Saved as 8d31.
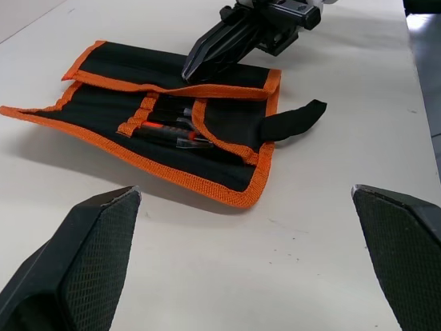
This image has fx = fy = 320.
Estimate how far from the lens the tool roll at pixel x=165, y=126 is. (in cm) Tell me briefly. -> 22.3 cm or so.
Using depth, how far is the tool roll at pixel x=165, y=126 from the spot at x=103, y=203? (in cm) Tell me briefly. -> They're about 15.1 cm apart.
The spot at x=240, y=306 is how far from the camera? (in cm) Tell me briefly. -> Depth: 14.7 cm.
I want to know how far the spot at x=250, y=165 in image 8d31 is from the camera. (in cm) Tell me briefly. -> Maybe 20.4 cm.
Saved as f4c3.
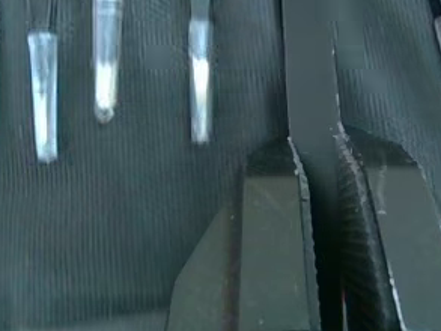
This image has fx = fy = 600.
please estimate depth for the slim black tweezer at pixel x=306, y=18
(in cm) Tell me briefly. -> Roughly 11.1 cm.
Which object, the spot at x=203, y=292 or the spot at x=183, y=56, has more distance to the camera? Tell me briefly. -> The more distant is the spot at x=183, y=56.
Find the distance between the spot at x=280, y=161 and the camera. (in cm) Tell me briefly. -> Depth: 8.4 cm.
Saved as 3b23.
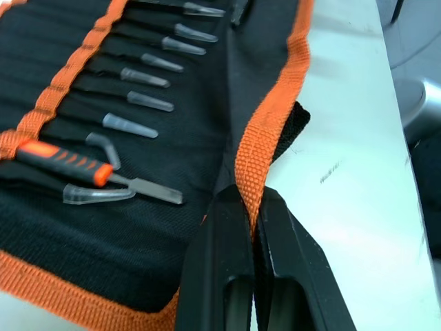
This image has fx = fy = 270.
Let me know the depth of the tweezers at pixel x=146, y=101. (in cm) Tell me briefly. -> 14.1 cm, roughly.
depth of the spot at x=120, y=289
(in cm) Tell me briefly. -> Approximately 9.1 cm.
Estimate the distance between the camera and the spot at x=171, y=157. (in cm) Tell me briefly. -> The camera is 12.7 cm from the spot at x=171, y=157.
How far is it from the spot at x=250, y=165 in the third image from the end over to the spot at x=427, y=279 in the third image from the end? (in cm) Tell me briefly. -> About 14.2 cm apart.
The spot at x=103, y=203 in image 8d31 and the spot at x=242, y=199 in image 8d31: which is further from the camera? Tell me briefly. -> The spot at x=242, y=199 in image 8d31 is farther.
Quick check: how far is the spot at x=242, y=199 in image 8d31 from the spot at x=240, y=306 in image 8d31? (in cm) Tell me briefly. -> About 5.9 cm, straight-line.
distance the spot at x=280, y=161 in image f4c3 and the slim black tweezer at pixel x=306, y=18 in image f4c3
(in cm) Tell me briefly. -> It comes to 3.9 cm.
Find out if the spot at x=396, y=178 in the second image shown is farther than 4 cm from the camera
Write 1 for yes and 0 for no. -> 1
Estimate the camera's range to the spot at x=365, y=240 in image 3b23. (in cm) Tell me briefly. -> The spot at x=365, y=240 in image 3b23 sits about 11.6 cm away.
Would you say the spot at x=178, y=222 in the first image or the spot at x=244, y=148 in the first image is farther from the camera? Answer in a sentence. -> I'd go with the spot at x=244, y=148 in the first image.
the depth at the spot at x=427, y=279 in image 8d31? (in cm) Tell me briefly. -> About 6.6 cm.
